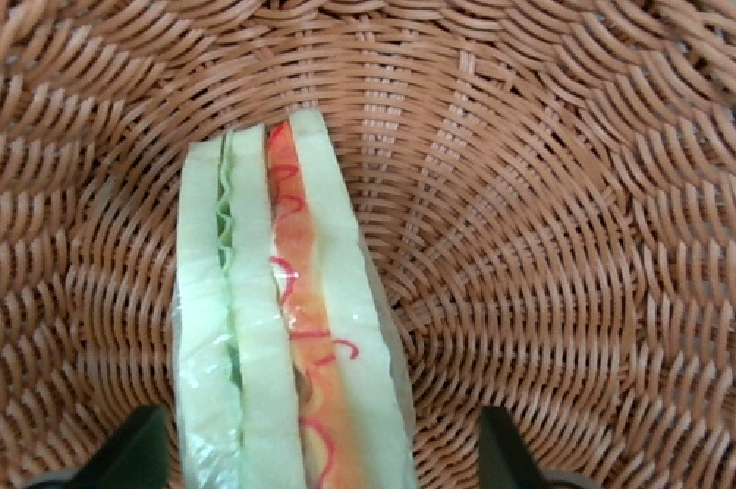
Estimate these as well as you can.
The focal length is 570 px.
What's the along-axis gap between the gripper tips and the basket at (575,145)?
About 5.2 cm

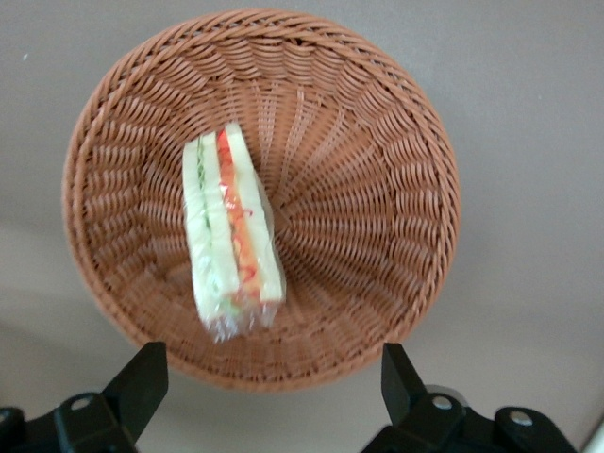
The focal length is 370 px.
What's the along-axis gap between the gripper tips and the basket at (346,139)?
About 15.1 cm

